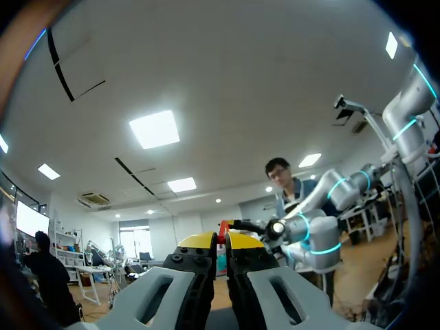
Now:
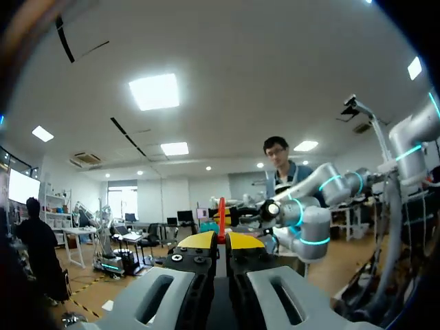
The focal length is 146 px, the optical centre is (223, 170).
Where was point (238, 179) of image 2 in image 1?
[250, 207]
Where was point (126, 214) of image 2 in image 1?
[141, 254]
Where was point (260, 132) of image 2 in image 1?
[263, 156]
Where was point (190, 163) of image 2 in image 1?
[199, 197]
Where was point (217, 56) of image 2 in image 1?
[208, 87]
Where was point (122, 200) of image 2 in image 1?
[135, 240]
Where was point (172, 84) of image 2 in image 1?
[170, 121]
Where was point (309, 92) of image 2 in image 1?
[302, 105]
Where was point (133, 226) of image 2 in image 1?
[149, 265]
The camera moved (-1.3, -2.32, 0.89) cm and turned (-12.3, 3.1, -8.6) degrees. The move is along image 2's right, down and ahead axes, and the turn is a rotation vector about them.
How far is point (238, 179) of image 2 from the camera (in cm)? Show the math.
Same point in image 1: (250, 207)
Lens distortion: small
With the camera's turn undone = (250, 207) rotated by (12.3, -3.1, 8.6) degrees = (238, 178)
Parallax in y = 178 − 179 = -1 px, too small to triangulate
Depth by eye ≈ 558.6 cm
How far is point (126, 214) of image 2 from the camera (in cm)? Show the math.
Same point in image 1: (141, 254)
Lens distortion: too large to triangulate
Depth by eye ≈ 457.3 cm
